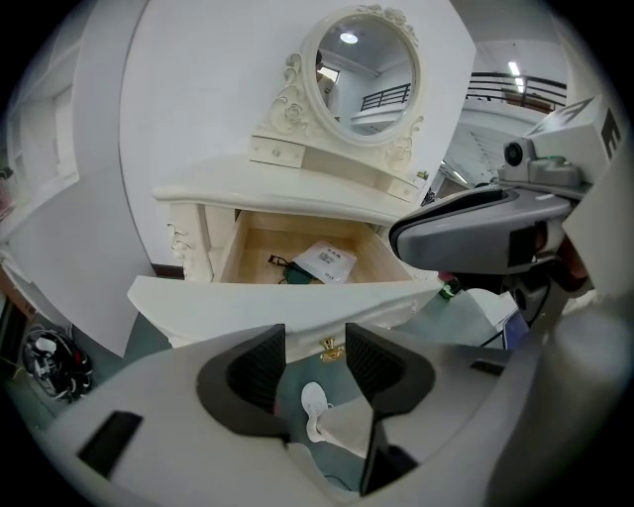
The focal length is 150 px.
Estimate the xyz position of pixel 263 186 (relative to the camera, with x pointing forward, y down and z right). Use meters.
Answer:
(0.230, -0.112, -0.093)

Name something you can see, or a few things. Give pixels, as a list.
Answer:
- gold handle (331, 348)
- oval mirror (362, 75)

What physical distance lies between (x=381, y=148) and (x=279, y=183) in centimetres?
56.1

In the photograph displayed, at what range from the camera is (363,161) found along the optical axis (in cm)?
48.4

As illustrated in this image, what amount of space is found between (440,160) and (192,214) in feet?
3.741

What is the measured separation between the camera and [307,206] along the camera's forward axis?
23.8 cm

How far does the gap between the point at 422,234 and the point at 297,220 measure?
317mm

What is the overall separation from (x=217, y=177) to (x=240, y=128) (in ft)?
1.275

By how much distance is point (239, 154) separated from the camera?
47.0 centimetres

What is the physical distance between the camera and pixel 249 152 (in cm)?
38.9

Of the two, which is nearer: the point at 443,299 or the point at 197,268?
the point at 197,268

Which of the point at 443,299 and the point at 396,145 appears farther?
the point at 443,299

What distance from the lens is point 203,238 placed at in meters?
0.259

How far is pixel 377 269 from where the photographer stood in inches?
12.91

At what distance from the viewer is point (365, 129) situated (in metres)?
0.508

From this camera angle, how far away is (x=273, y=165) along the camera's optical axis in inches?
16.37

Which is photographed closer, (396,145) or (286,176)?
(286,176)

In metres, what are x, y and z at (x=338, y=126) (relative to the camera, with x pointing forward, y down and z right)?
(0.463, -0.483, 0.075)
